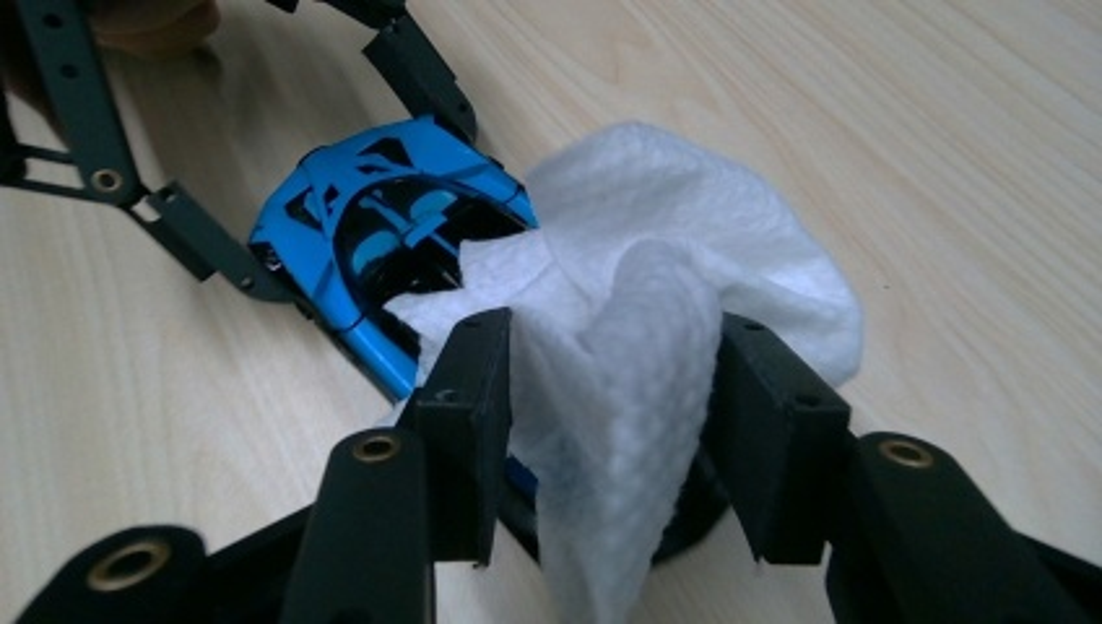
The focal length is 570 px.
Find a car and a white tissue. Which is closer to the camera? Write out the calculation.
Car: at (396, 193), depth ~ 15.3 cm
White tissue: at (695, 227), depth ~ 9.5 cm
Compare the depths: 9.5 < 15.3
Closer: white tissue
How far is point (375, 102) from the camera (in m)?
0.202
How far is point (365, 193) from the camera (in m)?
0.154
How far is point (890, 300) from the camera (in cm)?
16.1
